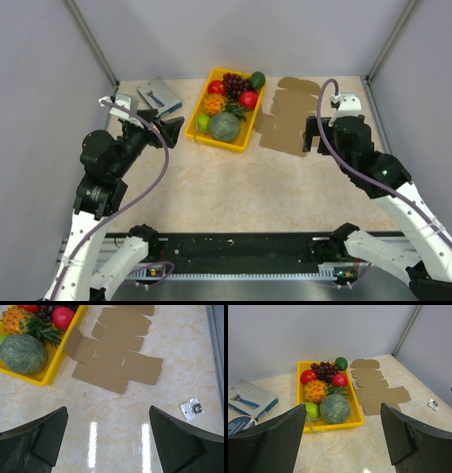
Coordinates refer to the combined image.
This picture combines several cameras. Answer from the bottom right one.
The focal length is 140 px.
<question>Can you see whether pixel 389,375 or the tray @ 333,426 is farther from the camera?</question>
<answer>pixel 389,375</answer>
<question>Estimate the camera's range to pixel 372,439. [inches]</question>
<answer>21.2 inches</answer>
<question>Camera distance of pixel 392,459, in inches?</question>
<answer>4.4 inches</answer>
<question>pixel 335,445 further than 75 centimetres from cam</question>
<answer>no</answer>
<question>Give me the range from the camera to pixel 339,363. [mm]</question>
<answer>654 millimetres</answer>
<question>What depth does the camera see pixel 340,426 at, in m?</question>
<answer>0.487 metres</answer>
